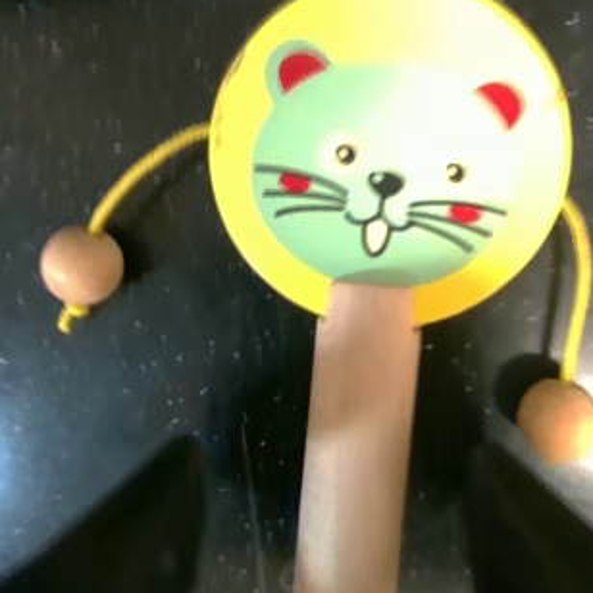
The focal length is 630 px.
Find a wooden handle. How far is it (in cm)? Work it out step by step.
Location: (364, 463)
Edge pixels: (307, 438), (409, 447)
Size in pixels = sqrt((409 - 307)^2 + (447 - 438)^2) = 102 px
Physical size: about 1.3 cm
Distance from the camera = focal length * physical size / size in pixels = 630 * 1.3 / 102 = 8.0 cm
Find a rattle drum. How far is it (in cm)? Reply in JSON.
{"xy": [387, 174], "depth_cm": 7.8}
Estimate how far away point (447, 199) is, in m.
0.078
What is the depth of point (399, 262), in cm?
7.9
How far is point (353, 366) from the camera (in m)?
0.079
